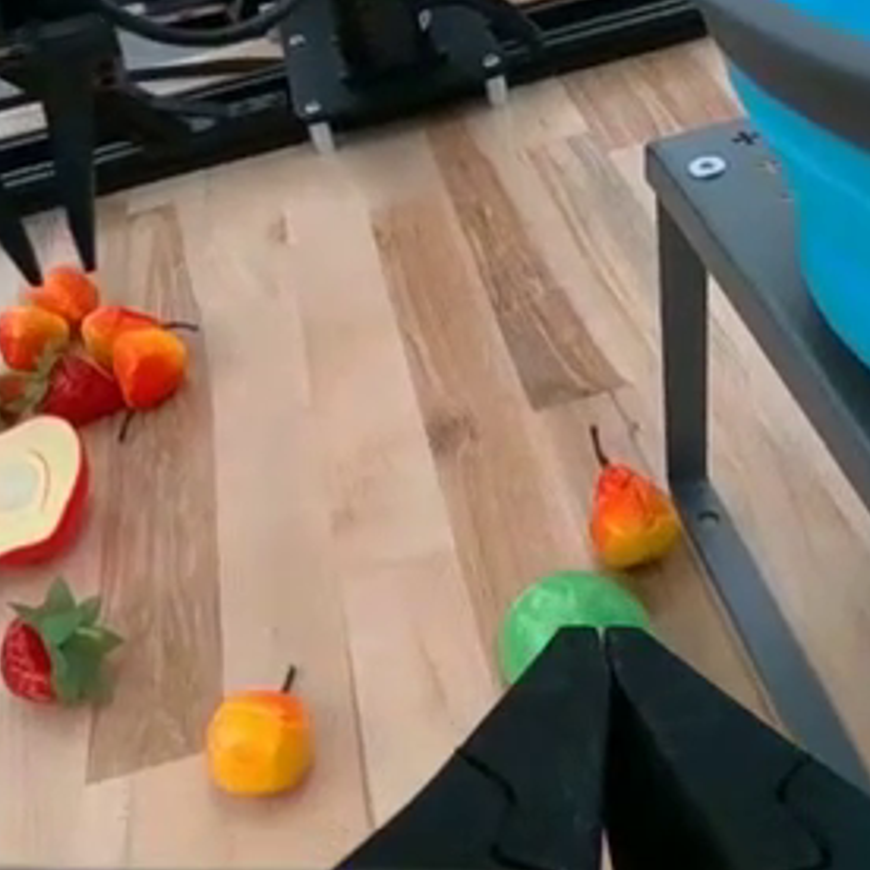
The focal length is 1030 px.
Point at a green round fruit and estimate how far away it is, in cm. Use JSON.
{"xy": [578, 597], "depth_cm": 32.1}
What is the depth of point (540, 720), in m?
0.080
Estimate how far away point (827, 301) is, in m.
0.188
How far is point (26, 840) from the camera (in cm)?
31.6
